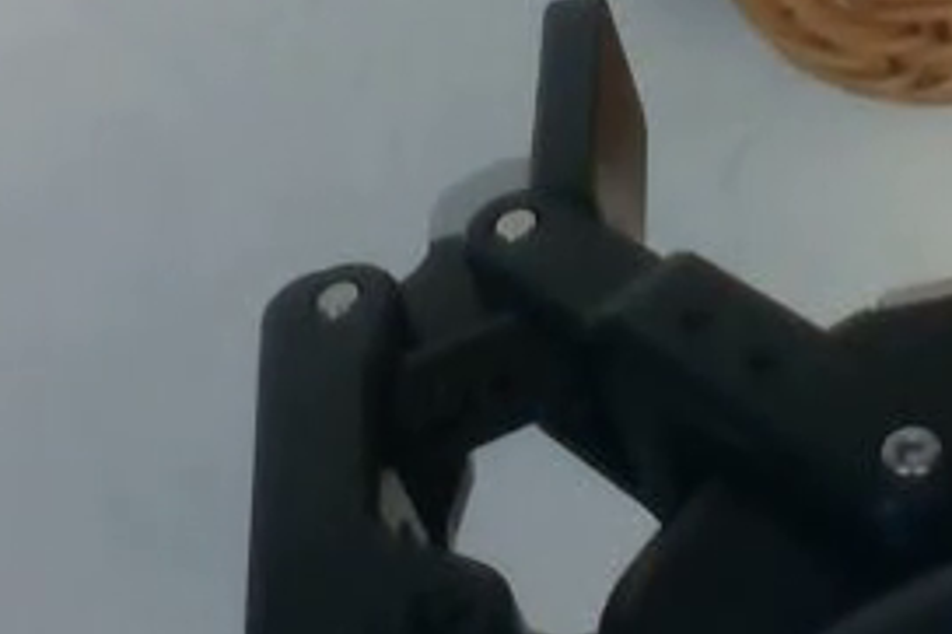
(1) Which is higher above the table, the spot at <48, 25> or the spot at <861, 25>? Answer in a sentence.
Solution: It's the spot at <861, 25>.
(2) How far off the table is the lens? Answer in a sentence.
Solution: The camera is at 39.2 centimetres.
